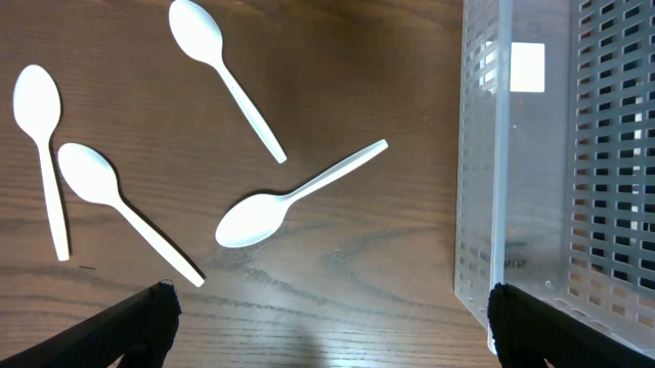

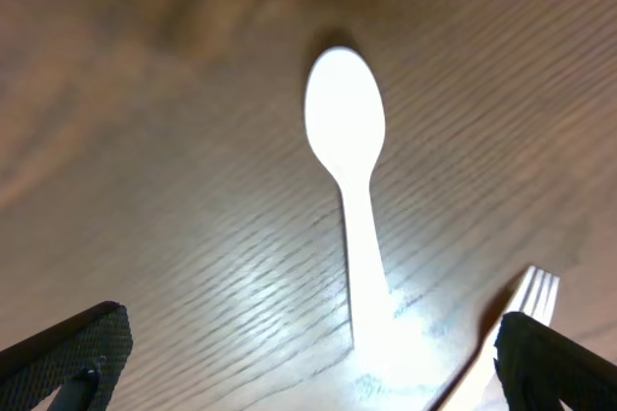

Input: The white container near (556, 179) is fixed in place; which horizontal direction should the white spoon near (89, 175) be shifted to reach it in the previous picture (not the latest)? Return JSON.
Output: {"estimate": "right"}
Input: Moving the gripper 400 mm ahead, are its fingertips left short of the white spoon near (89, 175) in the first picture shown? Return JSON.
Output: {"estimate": false}
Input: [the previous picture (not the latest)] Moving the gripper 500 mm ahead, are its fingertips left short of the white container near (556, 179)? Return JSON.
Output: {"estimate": false}
